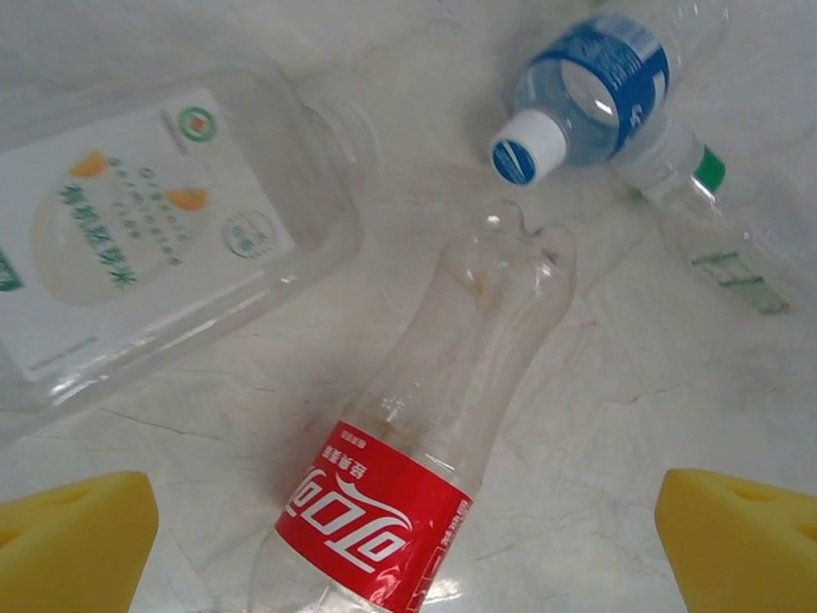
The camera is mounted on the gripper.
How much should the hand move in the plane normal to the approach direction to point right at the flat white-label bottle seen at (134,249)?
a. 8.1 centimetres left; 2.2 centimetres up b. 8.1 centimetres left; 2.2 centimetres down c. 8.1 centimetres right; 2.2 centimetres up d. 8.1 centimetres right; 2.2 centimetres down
a. 8.1 centimetres left; 2.2 centimetres up
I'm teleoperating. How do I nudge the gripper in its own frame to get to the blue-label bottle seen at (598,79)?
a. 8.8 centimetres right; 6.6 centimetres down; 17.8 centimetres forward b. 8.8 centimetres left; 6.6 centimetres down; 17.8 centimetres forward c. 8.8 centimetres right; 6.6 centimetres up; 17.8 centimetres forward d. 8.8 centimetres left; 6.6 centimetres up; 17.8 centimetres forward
c. 8.8 centimetres right; 6.6 centimetres up; 17.8 centimetres forward
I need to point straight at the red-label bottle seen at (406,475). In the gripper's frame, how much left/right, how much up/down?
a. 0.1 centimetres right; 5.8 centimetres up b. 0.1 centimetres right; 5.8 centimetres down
b. 0.1 centimetres right; 5.8 centimetres down
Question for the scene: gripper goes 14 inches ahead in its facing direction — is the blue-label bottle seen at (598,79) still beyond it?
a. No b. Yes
a. No
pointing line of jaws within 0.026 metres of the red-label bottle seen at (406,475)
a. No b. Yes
a. No
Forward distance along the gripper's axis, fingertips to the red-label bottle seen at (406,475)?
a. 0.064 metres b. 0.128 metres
a. 0.064 metres
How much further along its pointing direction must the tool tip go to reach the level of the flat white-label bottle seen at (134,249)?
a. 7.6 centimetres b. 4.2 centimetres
a. 7.6 centimetres
